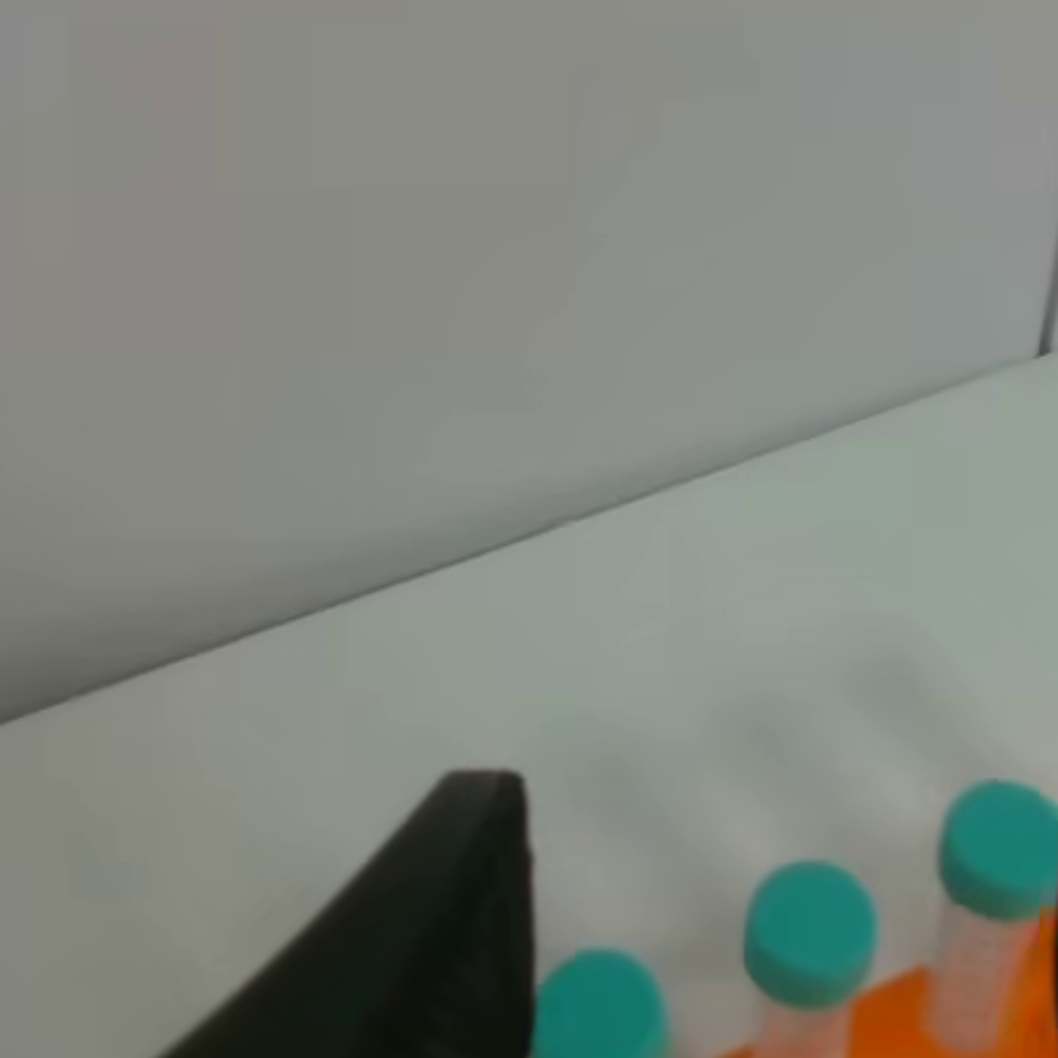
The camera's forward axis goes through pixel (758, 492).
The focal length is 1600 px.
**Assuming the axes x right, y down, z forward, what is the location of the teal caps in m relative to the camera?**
(0.008, 0.066, 0.242)

